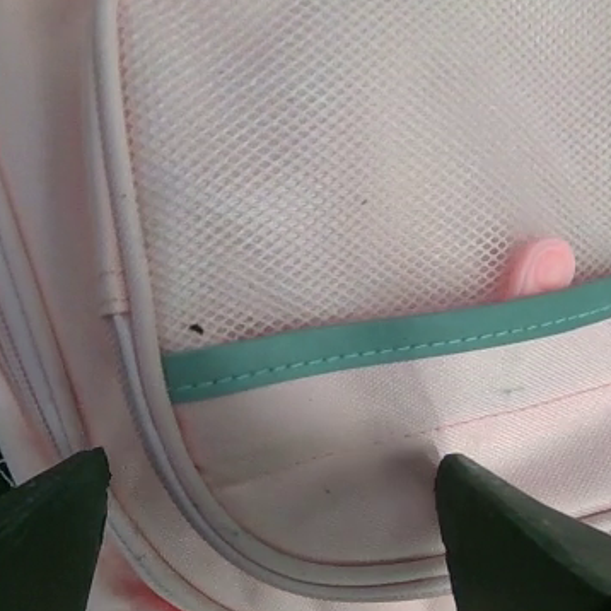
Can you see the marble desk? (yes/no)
no

